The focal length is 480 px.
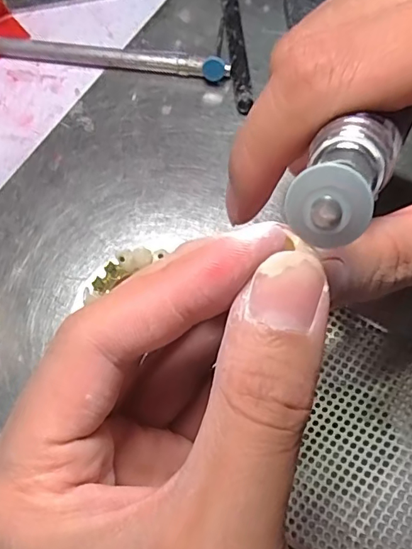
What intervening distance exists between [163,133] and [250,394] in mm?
191

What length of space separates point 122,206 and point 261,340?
0.522ft

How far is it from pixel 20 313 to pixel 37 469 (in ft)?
0.455

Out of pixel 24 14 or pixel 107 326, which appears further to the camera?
pixel 24 14

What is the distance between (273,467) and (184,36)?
0.247 m

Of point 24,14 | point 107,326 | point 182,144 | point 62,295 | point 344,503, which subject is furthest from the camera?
point 24,14

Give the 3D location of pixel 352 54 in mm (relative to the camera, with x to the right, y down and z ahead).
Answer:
(30, -44, 112)

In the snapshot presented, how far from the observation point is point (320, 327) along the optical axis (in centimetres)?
9.9

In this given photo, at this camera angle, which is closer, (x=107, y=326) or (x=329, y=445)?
(x=107, y=326)

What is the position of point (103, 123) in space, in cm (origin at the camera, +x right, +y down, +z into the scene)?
(-5.1, -7.1, 25.7)

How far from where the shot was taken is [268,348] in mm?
94

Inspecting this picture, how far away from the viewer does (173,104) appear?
0.262 m

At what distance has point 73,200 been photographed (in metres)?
0.241

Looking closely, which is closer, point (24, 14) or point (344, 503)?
point (344, 503)

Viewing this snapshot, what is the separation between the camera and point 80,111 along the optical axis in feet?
0.852

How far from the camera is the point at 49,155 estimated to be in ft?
0.821

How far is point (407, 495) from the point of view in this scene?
162 millimetres

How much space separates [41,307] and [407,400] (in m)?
0.163

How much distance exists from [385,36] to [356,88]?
0.011m

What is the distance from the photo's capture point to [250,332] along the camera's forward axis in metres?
0.095

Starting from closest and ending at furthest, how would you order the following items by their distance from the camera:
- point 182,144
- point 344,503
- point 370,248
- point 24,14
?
point 370,248
point 344,503
point 182,144
point 24,14

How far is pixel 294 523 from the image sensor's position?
172 mm

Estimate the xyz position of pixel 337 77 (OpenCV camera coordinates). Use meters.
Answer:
(0.027, -0.039, 0.112)
